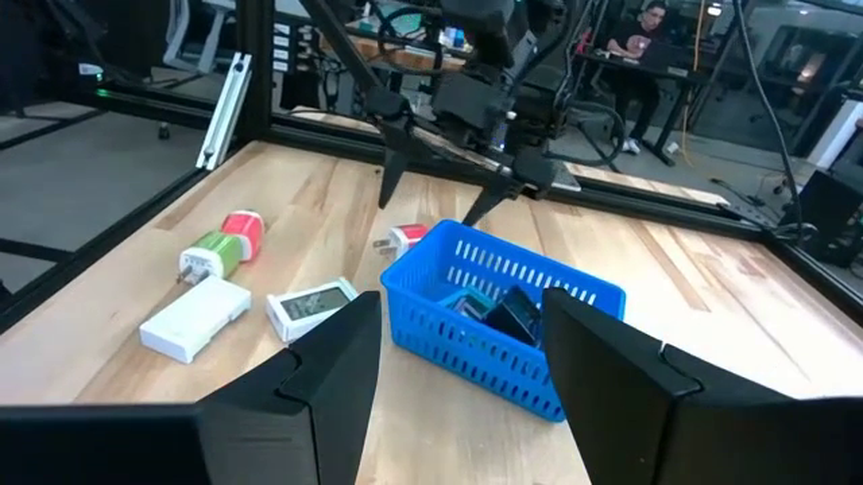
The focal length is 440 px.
Operator: Quick check: width of the green charger block?
Robot: About 0.044 meters
Operator: the depth at the green charger block?
Robot: About 0.314 meters
